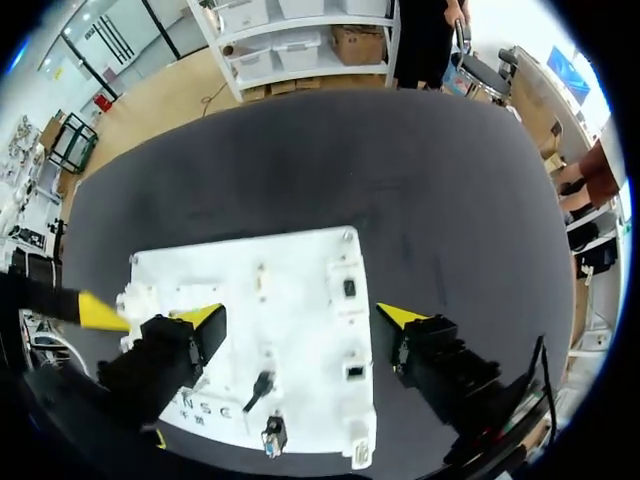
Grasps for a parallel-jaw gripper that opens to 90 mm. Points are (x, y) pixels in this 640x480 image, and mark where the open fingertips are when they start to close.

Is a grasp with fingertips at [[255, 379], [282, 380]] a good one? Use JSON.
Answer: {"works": true}

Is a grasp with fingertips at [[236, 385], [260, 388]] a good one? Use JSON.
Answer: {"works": false, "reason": "finger_hits_object"}

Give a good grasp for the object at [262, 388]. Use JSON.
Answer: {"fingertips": [[252, 377], [286, 381]]}

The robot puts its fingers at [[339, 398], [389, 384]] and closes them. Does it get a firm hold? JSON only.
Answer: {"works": false, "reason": "misses"}

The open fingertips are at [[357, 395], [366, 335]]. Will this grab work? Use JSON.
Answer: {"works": true}

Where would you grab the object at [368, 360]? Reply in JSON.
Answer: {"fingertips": [[330, 374], [381, 357]]}

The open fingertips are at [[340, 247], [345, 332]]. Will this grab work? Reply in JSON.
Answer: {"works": true}

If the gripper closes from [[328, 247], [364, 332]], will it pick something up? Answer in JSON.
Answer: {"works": true}

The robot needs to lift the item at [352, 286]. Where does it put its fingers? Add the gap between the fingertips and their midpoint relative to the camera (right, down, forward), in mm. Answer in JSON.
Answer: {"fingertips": [[316, 291], [375, 286]], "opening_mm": 52, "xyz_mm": [34, 49, 180]}

